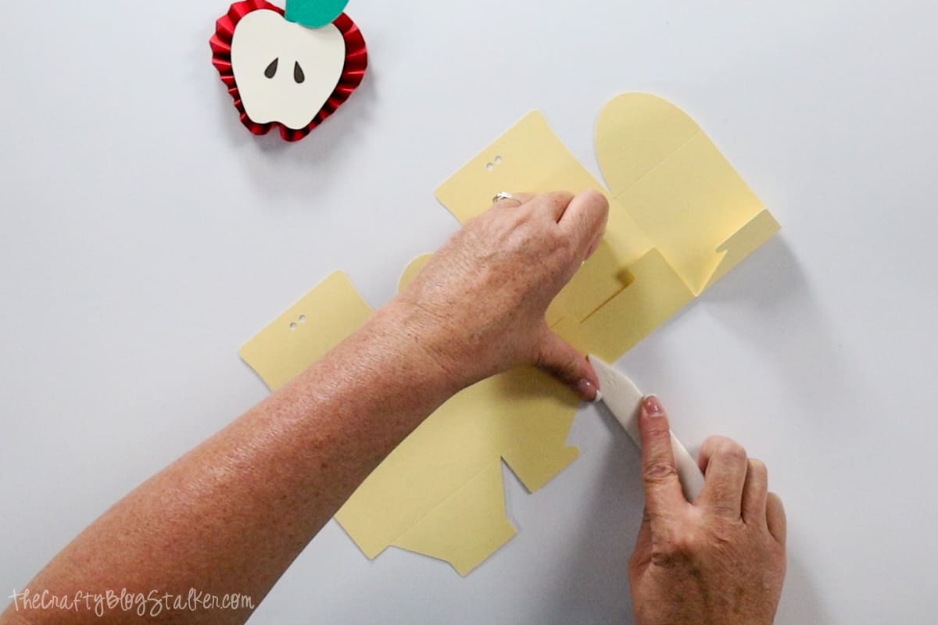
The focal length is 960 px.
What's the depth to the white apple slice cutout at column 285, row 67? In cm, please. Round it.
54 cm
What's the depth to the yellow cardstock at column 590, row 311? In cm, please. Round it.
54 cm
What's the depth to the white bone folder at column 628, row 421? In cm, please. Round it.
54 cm
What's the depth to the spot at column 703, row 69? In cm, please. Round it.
54 cm
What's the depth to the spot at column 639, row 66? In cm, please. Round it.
54 cm
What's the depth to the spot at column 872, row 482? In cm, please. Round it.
54 cm
